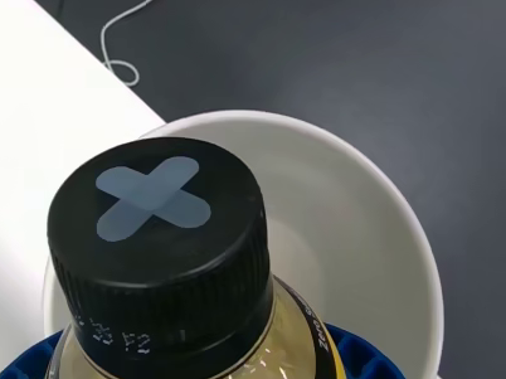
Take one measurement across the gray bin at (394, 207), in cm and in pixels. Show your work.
True size: about 16.4 cm
Opposite edges: (217, 111), (442, 336)
Size in the image = sqrt((442 - 217)^2 + (336 - 111)^2) = 318 px
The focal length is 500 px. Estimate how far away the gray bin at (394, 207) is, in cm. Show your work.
Distance = focal length * true size / size in the image = 500 * 16.4 / 318 = 25.8 cm
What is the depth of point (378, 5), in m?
1.34
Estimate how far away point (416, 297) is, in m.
0.26
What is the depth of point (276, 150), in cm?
31.4
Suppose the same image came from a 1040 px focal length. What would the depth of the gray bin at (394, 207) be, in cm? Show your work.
Distance = focal length * true size / size in the image = 1040 * 16.4 / 318 = 53.6 cm
